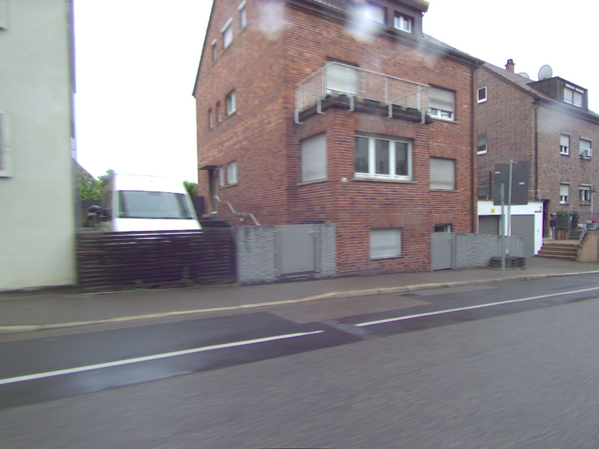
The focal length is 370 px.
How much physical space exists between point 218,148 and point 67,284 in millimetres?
10378

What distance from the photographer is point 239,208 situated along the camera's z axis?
1489cm

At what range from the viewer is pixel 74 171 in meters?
7.78

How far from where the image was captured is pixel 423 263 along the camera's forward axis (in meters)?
12.2

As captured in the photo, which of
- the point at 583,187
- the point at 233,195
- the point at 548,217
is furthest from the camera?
the point at 583,187

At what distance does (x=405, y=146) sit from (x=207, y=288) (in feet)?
25.1

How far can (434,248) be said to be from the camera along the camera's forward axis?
12578 mm

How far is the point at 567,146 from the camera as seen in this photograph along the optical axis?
22940 mm

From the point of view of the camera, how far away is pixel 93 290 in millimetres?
7259

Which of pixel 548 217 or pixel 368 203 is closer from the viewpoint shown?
pixel 368 203

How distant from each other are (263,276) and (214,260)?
1316 mm

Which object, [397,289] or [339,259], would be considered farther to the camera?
[339,259]

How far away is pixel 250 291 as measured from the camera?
859 centimetres

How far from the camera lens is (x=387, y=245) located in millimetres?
11511

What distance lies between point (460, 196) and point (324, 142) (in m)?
8.57

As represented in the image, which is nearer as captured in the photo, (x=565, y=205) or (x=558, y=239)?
(x=558, y=239)

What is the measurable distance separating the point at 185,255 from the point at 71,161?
3.01m

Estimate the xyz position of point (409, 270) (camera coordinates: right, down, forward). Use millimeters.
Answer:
(3463, 1386, 11614)

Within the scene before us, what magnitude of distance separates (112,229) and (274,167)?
18.7ft

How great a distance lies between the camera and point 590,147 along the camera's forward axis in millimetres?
24898

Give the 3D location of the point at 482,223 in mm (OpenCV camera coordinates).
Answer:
(8894, -43, 17964)

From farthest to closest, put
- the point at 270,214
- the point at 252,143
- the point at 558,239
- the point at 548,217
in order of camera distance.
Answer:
the point at 548,217 → the point at 558,239 → the point at 252,143 → the point at 270,214

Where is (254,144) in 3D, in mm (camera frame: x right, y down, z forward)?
(-1631, -2796, 13454)
